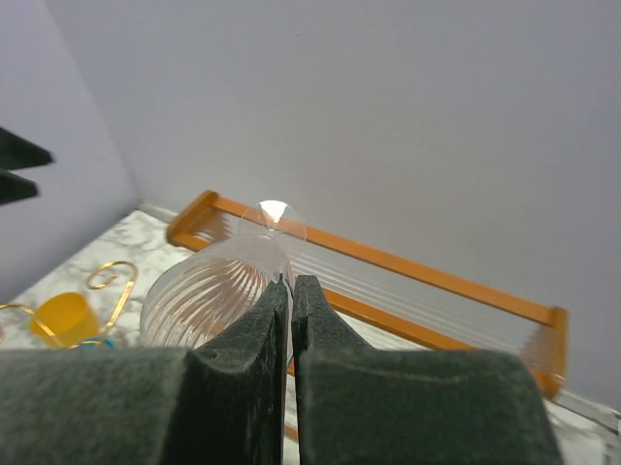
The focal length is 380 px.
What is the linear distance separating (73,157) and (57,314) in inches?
16.56

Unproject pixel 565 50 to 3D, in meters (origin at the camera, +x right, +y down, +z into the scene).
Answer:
(0.253, -0.184, 0.378)

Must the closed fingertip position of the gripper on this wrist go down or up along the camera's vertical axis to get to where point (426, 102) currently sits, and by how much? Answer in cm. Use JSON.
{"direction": "up", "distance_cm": 18.6}

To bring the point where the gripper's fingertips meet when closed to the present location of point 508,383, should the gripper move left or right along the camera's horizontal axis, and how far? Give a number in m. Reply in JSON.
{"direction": "right", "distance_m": 0.024}

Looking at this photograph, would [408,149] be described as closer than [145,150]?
Yes

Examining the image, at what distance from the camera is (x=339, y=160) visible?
617 millimetres

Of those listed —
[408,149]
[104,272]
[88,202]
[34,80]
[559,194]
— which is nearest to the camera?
[559,194]

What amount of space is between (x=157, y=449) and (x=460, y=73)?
19.48 inches

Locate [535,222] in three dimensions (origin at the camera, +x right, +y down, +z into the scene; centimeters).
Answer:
(29.8, -1.6, 50.6)

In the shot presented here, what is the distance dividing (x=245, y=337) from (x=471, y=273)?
598mm

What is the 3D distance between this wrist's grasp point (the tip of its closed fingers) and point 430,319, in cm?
37.8

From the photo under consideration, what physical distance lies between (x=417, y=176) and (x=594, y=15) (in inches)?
10.32

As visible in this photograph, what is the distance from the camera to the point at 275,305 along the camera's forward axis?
108mm

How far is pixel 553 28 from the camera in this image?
37.2cm

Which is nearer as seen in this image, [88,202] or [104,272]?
[104,272]

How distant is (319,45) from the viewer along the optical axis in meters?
0.509

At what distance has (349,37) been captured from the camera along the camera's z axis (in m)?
0.480

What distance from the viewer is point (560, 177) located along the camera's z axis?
0.454 meters

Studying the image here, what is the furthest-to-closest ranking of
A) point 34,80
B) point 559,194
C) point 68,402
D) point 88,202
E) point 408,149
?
1. point 88,202
2. point 34,80
3. point 408,149
4. point 559,194
5. point 68,402

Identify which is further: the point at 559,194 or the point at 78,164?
the point at 78,164

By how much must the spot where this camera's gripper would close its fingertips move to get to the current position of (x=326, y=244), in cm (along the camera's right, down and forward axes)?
(2.6, -0.4, 36.3)

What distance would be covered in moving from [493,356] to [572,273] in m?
0.598

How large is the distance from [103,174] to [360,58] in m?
0.757

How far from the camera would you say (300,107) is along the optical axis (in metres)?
0.589

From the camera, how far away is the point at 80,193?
921 mm

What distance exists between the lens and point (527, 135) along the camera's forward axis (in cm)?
44.5

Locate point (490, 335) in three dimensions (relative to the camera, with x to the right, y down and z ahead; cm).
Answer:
(22.5, 12.8, 48.0)
